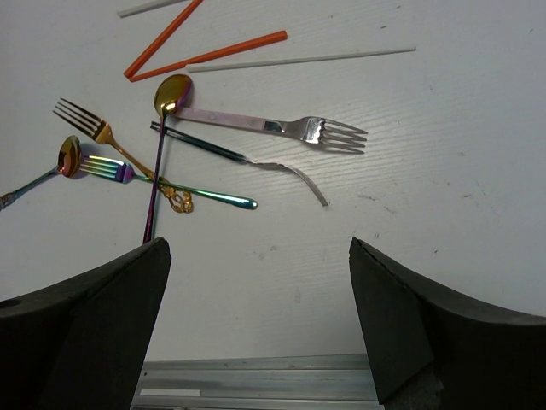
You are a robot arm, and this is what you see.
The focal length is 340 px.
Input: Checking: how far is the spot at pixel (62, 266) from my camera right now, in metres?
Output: It's roughly 0.404 m from the lens.
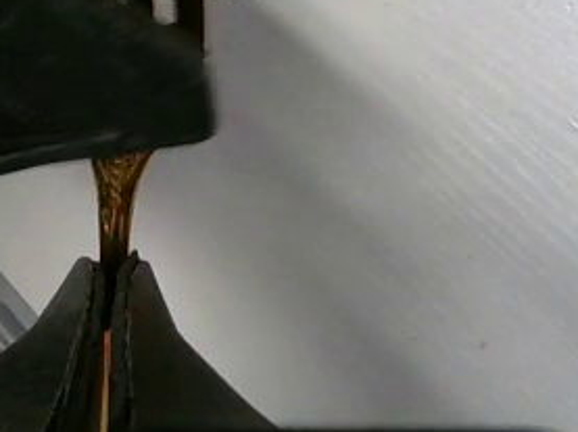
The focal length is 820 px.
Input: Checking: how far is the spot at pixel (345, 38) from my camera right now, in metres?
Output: It's roughly 0.304 m from the lens.
